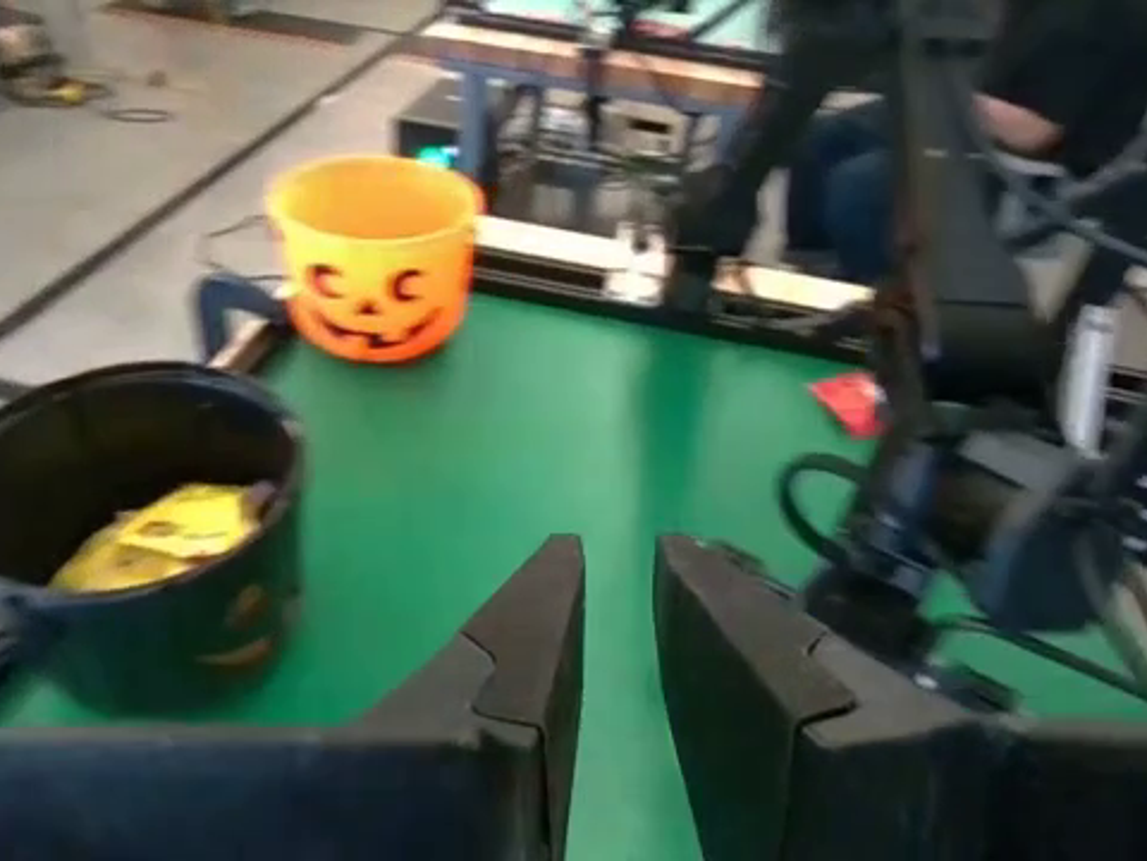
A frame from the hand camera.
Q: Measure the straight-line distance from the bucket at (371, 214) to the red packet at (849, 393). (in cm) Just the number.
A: 48.0
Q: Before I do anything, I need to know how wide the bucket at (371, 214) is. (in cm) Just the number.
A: 15.2
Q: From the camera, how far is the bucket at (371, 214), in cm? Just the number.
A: 72.9
